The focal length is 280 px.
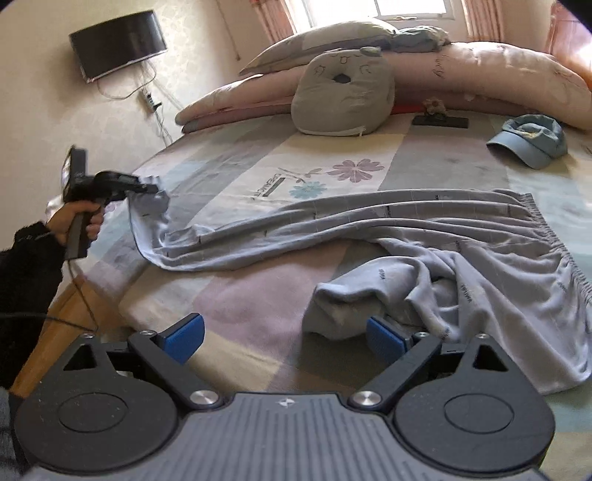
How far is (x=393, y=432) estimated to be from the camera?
1.83 inches

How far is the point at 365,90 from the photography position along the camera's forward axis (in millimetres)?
627

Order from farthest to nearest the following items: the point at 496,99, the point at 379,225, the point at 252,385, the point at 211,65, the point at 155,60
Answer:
1. the point at 211,65
2. the point at 155,60
3. the point at 496,99
4. the point at 379,225
5. the point at 252,385

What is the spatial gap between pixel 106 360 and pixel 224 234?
1.303 feet

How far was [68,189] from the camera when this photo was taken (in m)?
0.320

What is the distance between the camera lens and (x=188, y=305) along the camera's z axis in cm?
37.6

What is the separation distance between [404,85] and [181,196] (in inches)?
28.55

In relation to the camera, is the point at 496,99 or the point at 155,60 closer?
the point at 496,99

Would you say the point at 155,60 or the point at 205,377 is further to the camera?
the point at 155,60

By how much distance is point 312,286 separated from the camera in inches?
13.23

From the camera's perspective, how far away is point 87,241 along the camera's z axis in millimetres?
364

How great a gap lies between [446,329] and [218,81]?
2.592 meters

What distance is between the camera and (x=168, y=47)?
5.169 ft

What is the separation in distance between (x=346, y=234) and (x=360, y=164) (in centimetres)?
23.6

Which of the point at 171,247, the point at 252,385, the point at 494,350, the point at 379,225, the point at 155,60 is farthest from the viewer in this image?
the point at 155,60

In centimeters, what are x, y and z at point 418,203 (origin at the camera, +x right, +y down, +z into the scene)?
(18.8, -7.4, 36.4)

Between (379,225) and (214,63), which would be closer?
(379,225)

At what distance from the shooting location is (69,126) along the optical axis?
118.0 cm

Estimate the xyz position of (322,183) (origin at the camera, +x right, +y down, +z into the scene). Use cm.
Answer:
(6.5, -13.8, 52.3)

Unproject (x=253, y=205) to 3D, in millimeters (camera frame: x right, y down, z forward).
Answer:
(-68, -95, 529)

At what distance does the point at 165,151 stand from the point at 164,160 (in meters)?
0.192

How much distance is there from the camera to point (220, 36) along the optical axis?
6.348 ft

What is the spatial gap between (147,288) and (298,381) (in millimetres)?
322
